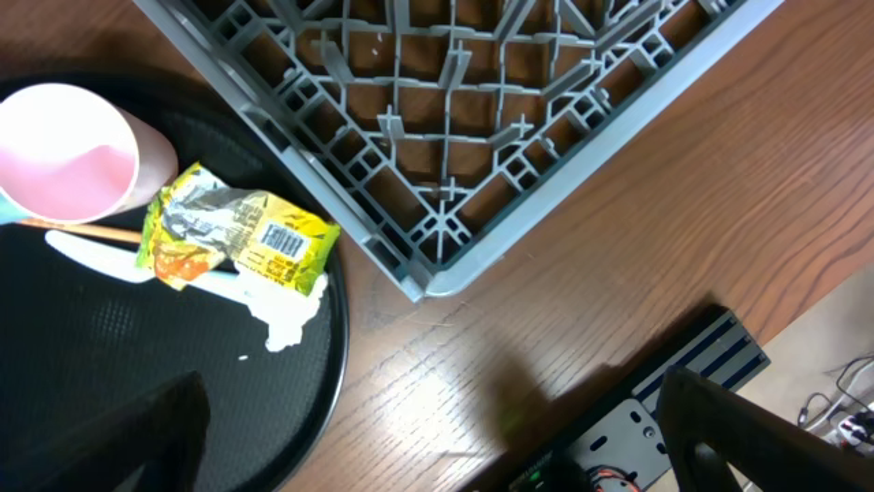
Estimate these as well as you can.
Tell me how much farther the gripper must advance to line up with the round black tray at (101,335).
20.4 cm
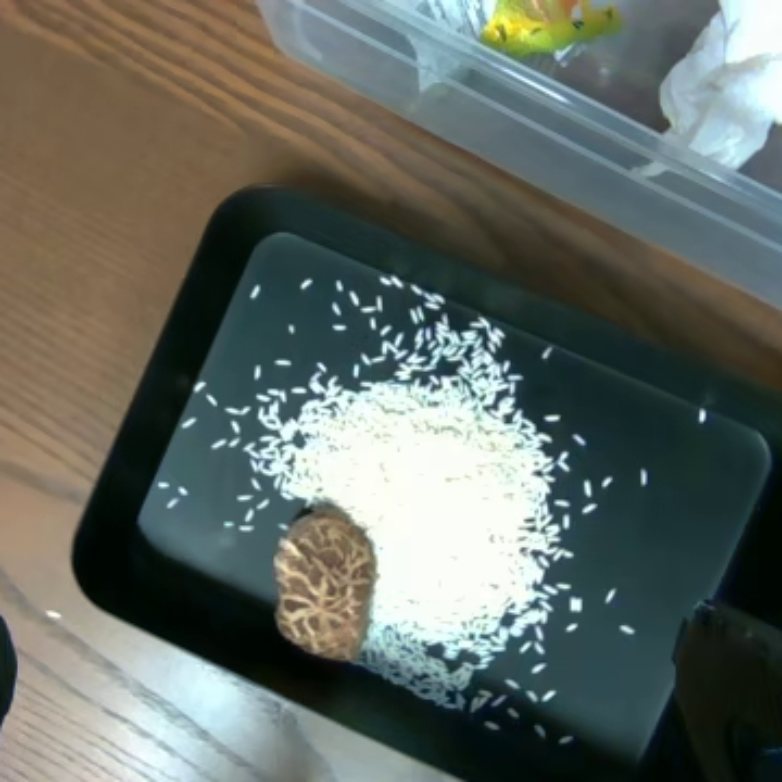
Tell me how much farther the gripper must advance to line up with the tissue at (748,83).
23.4 cm
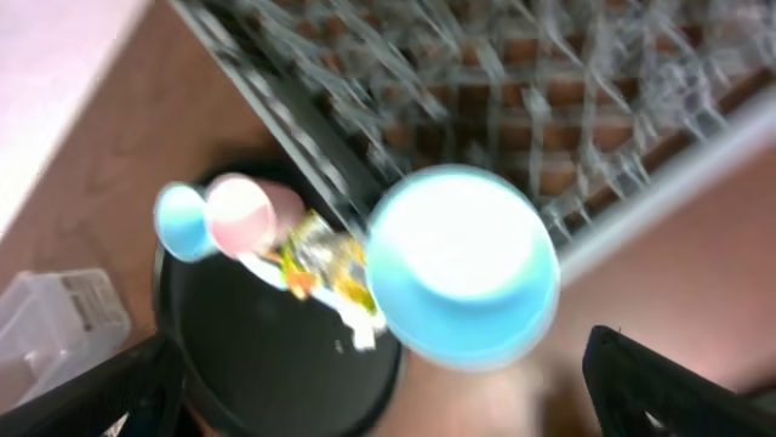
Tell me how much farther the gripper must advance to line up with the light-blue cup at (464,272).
17.3 cm
